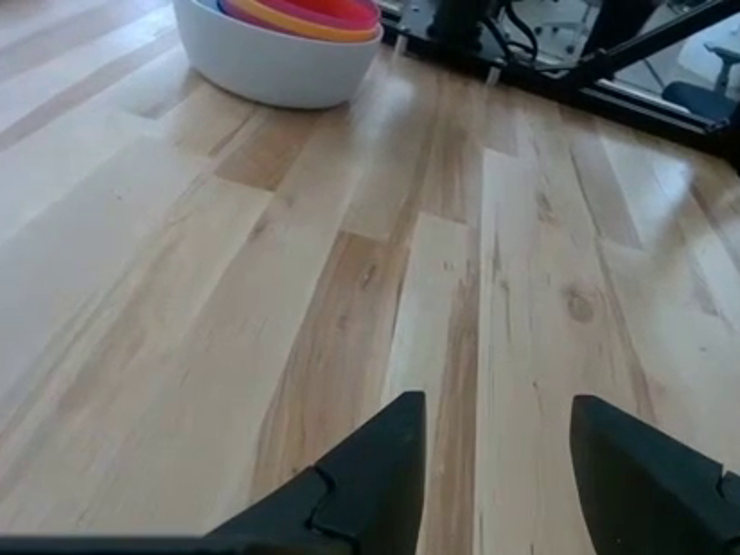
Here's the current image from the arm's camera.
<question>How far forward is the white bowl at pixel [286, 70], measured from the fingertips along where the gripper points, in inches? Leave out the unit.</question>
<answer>14.2</answer>
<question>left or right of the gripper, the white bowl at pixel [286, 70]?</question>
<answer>left</answer>
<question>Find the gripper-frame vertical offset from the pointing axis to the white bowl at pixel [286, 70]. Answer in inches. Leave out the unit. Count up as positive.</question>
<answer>3.5</answer>
